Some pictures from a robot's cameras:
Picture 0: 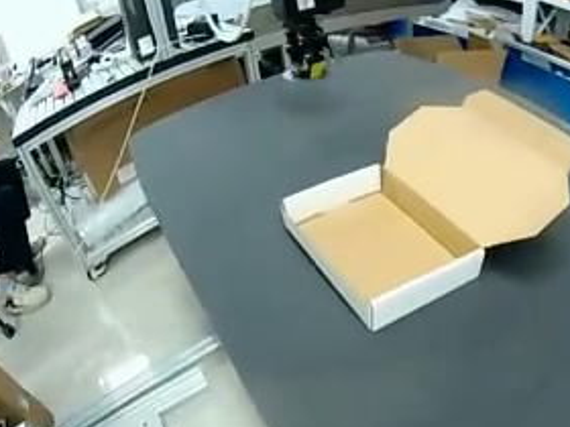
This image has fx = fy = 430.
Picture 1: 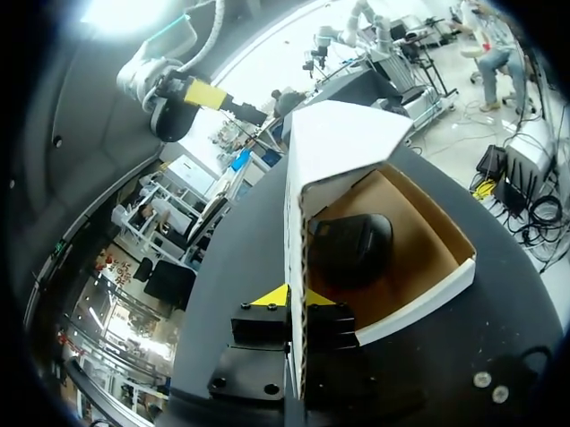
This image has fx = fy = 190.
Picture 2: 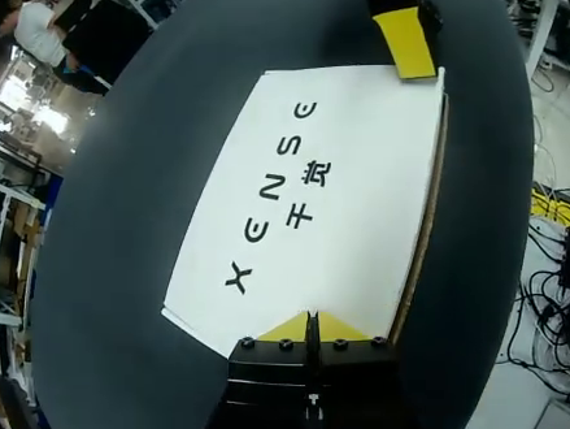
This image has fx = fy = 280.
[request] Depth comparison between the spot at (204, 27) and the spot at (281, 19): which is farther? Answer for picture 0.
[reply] I think the spot at (204, 27).
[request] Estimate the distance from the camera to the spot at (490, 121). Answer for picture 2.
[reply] 0.161 metres, roughly.
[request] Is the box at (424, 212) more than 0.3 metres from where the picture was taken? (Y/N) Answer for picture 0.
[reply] Y
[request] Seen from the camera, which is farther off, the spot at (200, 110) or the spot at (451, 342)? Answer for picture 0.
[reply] The spot at (200, 110) is farther.
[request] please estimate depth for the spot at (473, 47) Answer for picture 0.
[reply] Approximately 2.356 metres.
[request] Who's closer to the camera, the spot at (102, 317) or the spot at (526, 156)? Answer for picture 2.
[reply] The nearer one is the spot at (526, 156).
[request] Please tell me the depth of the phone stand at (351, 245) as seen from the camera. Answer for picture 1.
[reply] 0.175 metres.
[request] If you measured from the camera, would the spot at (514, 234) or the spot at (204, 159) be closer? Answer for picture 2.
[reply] Going with the spot at (514, 234).
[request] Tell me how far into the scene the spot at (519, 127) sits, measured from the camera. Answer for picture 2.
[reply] It's about 0.148 metres away.
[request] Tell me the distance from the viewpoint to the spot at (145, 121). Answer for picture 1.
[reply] It's 3.067 metres away.
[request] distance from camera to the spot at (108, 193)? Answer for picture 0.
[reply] Estimated at 1.781 metres.
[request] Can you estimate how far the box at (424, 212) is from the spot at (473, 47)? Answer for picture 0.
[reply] About 2.338 metres.
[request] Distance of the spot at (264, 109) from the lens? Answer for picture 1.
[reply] Somewhere near 4.028 metres.
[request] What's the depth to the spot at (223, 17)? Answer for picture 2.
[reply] The spot at (223, 17) sits about 0.371 metres away.
